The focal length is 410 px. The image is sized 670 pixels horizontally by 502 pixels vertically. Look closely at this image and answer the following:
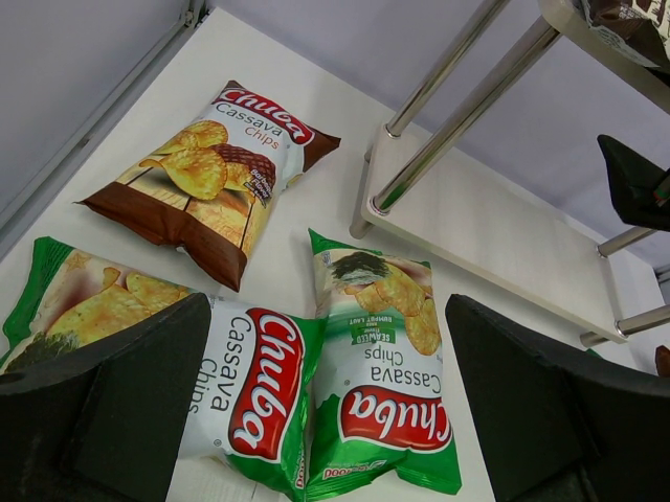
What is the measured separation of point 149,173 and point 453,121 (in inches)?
12.13

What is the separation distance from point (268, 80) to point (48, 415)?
66.4cm

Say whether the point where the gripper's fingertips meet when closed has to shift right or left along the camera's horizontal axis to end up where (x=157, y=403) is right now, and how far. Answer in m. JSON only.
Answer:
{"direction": "left", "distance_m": 0.045}

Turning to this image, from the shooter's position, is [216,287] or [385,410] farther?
[216,287]

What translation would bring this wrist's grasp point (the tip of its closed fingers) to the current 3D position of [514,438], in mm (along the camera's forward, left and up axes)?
(-51, -45, -26)

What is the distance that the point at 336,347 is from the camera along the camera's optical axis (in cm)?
41.4

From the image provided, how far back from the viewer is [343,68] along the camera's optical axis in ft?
2.423

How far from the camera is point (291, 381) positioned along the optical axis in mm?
349

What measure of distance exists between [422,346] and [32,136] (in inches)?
18.34

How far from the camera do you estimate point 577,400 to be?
2.88 inches

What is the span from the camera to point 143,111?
51.1cm

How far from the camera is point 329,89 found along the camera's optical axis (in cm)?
71.4

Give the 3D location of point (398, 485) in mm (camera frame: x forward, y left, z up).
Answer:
(426, -65, -244)

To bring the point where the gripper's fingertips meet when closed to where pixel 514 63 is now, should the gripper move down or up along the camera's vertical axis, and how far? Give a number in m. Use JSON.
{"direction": "up", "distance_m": 0.183}

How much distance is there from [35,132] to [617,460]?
1.763ft

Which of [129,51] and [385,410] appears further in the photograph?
[129,51]

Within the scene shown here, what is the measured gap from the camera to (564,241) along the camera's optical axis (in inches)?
27.83

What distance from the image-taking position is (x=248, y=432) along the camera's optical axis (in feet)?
1.021

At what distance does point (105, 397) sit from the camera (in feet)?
0.267

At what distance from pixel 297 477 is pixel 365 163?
47.6cm

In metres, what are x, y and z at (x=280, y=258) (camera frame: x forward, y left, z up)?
(0.497, 0.069, -0.005)

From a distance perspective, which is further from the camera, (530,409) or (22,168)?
(22,168)

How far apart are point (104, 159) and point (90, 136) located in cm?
8.9

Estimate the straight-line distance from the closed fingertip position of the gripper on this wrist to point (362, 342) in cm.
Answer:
26.7

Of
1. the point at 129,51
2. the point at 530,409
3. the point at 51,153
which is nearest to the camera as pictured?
the point at 530,409

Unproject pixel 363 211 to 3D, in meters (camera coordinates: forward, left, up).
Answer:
(0.522, -0.035, 0.055)

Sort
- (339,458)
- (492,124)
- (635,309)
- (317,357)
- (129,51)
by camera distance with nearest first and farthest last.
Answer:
(339,458) < (317,357) < (129,51) < (492,124) < (635,309)
